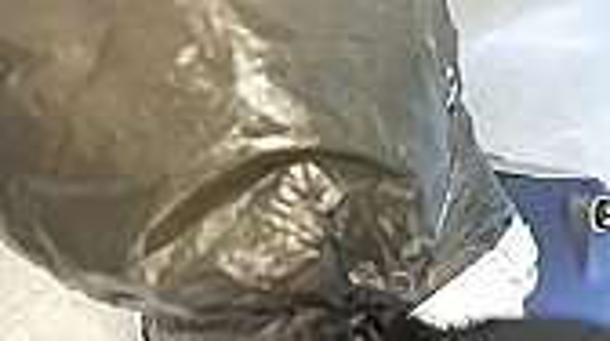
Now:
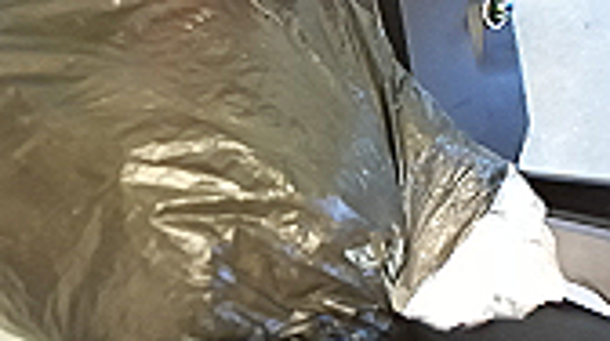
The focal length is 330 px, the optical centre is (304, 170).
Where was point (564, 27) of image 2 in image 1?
out of view
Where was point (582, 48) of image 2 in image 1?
out of view
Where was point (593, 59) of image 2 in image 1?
out of view
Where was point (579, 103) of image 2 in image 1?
out of view
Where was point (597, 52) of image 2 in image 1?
out of view
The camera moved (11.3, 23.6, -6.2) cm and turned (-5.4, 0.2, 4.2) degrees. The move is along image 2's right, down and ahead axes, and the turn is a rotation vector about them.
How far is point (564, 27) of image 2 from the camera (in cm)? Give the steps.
Match in image 1: out of view, so can't triangulate
Estimated depth ≈ 103.6 cm
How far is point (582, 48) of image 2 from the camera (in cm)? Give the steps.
Match in image 1: out of view, so can't triangulate
Estimated depth ≈ 107.1 cm
